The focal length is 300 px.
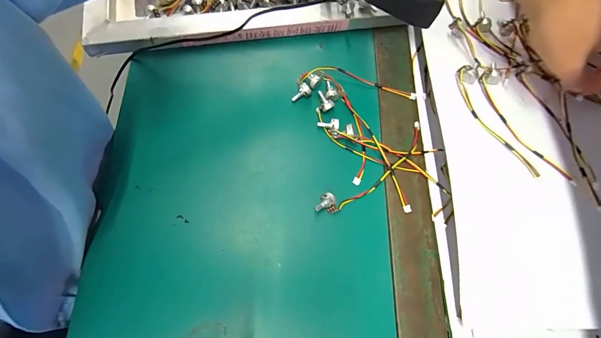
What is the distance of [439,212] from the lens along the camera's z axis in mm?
349

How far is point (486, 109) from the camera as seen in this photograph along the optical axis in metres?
0.353

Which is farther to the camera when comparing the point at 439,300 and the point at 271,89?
the point at 271,89

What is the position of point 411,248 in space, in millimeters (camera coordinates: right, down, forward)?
(116, 83, 317)

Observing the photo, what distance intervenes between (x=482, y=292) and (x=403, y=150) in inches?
6.68

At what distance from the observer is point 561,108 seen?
13.61 inches

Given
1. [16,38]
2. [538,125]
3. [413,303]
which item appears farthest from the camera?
[538,125]

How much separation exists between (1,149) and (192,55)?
0.244 metres

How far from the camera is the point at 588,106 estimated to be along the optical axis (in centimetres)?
35.5

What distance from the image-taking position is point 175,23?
14.35 inches

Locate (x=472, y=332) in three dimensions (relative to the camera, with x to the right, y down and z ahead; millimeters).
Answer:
(171, 163, 303)

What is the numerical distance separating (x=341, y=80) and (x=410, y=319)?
0.913ft

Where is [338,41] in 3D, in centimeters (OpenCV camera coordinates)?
(5.0, -16.9, 40.2)

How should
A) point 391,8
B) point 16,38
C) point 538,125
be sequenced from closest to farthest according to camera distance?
point 16,38
point 391,8
point 538,125

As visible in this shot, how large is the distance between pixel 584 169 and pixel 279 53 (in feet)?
1.195

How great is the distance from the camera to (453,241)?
0.334m

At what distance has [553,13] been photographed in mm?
259

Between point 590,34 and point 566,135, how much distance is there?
4.78 inches

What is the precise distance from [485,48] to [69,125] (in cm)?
45.5

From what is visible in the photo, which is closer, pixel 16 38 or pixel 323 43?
pixel 16 38

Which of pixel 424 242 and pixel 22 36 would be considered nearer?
pixel 22 36

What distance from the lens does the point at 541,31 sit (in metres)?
0.274

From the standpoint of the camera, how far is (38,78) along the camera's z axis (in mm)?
189
